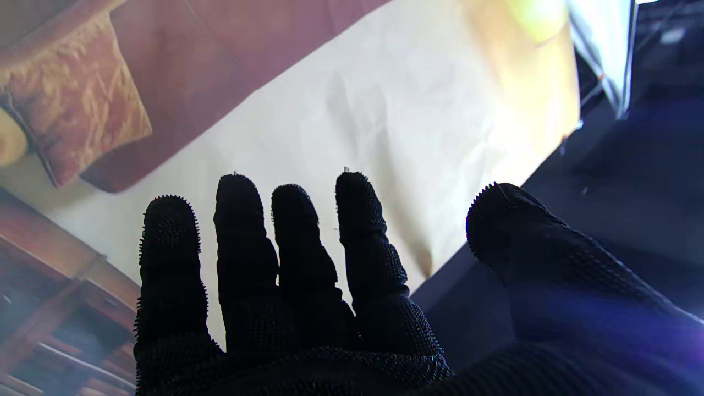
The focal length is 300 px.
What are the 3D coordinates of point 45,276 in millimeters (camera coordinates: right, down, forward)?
(-653, 170, 655)

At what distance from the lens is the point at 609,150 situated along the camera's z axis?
2.426m

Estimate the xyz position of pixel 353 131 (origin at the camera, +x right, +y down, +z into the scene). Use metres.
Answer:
(0.036, -0.192, 0.843)

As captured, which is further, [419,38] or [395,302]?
[419,38]

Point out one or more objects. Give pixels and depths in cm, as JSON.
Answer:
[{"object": "sofa backdrop", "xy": [220, 71], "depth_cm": 69.2}]

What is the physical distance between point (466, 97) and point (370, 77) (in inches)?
12.78

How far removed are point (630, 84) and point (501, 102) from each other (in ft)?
2.294

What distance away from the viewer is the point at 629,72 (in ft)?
3.835

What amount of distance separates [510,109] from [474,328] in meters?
1.274

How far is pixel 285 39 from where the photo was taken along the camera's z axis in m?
0.717

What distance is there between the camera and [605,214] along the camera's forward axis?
209.5 centimetres

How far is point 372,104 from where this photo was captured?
83.3 cm

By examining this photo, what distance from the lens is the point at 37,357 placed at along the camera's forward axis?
686mm

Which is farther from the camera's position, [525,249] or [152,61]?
[152,61]

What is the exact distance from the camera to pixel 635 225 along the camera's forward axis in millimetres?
1991

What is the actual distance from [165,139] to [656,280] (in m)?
2.585

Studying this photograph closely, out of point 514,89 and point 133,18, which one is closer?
point 133,18

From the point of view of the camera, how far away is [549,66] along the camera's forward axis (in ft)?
3.421
